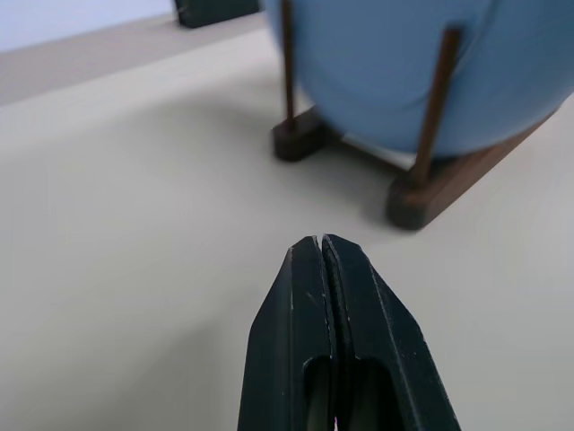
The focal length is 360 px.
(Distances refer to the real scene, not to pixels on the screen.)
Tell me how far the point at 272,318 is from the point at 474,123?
0.121 m

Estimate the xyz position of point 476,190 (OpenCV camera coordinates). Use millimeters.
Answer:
(102, -14, 188)

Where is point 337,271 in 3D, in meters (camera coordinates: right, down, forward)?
(0.011, 0.011, 0.074)

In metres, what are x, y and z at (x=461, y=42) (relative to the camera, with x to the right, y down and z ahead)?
(0.059, -0.060, 0.119)

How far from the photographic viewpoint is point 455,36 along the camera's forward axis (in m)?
0.116

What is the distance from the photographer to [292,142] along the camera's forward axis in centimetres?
20.7

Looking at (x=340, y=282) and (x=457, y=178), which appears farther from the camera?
(x=457, y=178)

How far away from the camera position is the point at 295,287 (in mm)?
71

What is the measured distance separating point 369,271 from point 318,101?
0.137 m

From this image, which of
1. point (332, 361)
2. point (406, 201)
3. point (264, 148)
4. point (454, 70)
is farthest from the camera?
point (264, 148)

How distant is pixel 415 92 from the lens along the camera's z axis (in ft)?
0.478

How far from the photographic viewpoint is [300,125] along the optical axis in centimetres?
21.4

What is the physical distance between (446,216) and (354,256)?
4.54 inches

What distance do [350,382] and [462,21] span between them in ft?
0.394

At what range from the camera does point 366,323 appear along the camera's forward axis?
0.206 ft

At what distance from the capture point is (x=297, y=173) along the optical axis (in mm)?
207

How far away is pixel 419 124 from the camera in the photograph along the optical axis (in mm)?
155

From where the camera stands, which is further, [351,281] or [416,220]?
[416,220]

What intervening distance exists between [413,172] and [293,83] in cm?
8.2

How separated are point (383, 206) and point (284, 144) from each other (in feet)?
0.223

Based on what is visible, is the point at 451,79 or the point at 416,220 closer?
the point at 451,79

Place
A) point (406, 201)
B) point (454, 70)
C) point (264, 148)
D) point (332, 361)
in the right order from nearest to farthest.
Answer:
1. point (332, 361)
2. point (454, 70)
3. point (406, 201)
4. point (264, 148)

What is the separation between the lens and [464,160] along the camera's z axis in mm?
179
